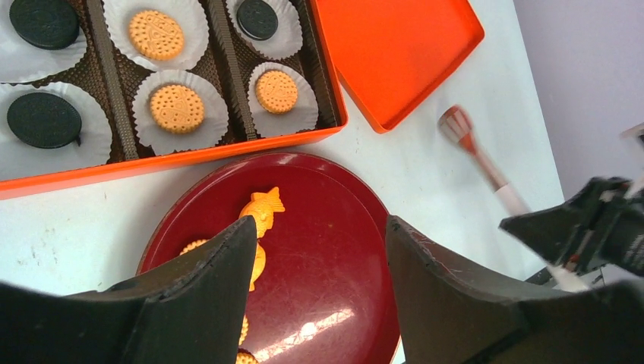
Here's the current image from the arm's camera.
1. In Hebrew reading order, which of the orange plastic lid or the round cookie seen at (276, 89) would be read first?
the orange plastic lid
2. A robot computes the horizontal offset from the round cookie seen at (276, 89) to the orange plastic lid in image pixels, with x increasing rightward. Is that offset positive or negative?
positive
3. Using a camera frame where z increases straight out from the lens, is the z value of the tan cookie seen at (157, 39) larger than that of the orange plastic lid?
no
